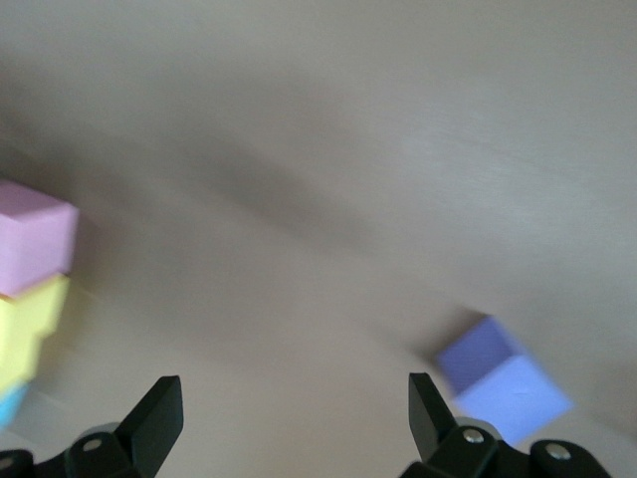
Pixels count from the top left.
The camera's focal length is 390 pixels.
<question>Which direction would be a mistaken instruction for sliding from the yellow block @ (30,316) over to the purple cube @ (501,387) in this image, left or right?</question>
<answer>Left</answer>
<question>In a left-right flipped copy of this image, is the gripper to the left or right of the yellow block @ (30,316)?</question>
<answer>Left</answer>
